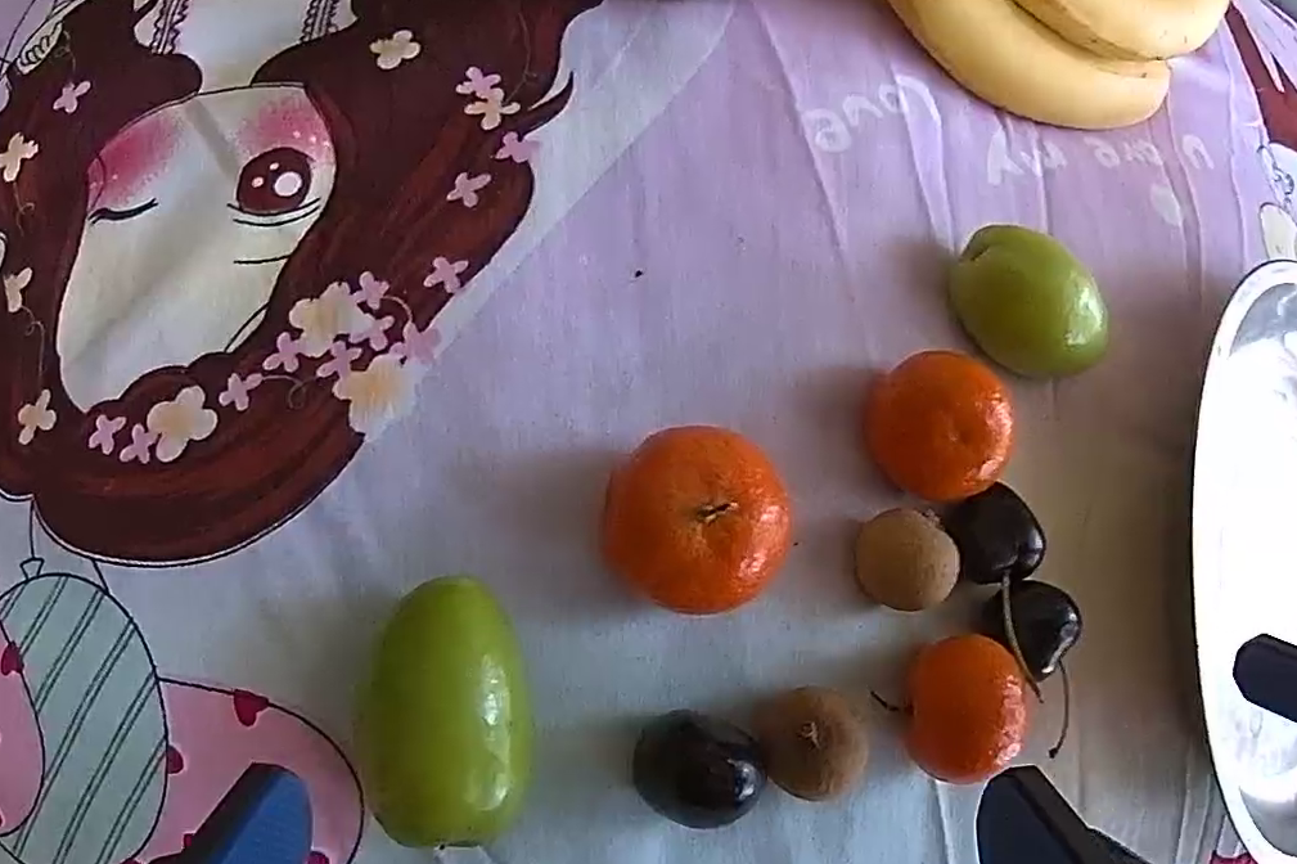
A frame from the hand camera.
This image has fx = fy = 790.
Q1. Moving the cartoon-print cloth @ (x=147, y=246) horizontally to reach the small round brown fruit @ (x=811, y=733): right or left?
(a) right (b) left
A1. a

Q2. On screen, is the small round brown fruit @ (x=811, y=733) positioned down or up compared with the cartoon-print cloth @ (x=147, y=246)?
(a) down (b) up
A2. a

Q3. Considering only width, is the small round brown fruit @ (x=811, y=733) too wide to pass between fingers opened to 0.05 m?
(a) No (b) Yes
A3. a

